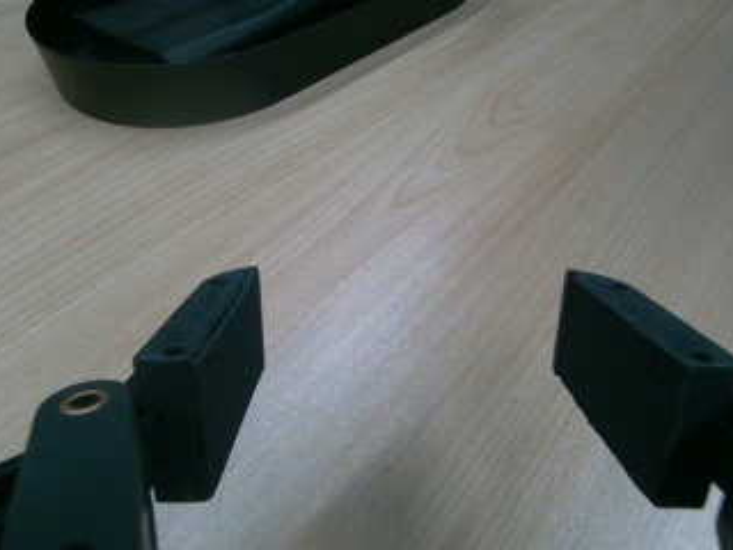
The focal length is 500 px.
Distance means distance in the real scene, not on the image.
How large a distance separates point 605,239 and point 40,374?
19.8cm

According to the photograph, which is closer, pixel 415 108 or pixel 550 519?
pixel 550 519

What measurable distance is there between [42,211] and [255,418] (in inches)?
5.15

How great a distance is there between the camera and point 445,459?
5.24 inches

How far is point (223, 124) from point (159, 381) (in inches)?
7.66

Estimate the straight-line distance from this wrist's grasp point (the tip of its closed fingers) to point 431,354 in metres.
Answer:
0.046

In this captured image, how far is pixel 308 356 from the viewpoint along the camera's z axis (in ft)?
0.505

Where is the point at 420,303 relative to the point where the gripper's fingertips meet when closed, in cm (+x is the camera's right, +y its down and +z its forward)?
(0.9, 0.2, 5.3)

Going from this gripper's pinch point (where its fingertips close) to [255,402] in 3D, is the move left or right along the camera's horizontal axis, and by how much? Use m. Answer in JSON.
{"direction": "left", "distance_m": 0.041}

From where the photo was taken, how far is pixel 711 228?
0.192 metres

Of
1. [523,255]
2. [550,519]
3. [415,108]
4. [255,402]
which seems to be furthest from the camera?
[415,108]

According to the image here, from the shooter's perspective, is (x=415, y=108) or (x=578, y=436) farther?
(x=415, y=108)

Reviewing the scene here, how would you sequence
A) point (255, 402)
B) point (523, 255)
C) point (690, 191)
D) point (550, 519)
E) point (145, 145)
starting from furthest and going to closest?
1. point (145, 145)
2. point (690, 191)
3. point (523, 255)
4. point (255, 402)
5. point (550, 519)

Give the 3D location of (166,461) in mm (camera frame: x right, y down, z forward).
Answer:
(-29, 27, 71)

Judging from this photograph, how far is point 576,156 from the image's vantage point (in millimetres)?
222

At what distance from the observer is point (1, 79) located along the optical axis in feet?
0.874

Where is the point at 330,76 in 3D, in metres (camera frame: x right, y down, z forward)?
(-0.019, -0.107, 0.268)

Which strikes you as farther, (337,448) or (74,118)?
(74,118)

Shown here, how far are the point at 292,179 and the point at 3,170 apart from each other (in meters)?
0.127

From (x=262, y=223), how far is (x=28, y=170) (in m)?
0.112

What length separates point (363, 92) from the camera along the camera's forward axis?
25.7 centimetres

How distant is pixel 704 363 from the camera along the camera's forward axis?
6.6cm

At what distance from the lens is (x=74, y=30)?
0.273 m

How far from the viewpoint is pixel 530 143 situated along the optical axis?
22.8 centimetres

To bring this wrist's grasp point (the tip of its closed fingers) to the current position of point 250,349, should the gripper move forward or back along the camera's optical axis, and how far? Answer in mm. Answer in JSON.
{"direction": "back", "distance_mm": 19}

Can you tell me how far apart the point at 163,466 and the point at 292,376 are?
78 mm

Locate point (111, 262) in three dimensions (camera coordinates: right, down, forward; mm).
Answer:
(-93, -5, 179)
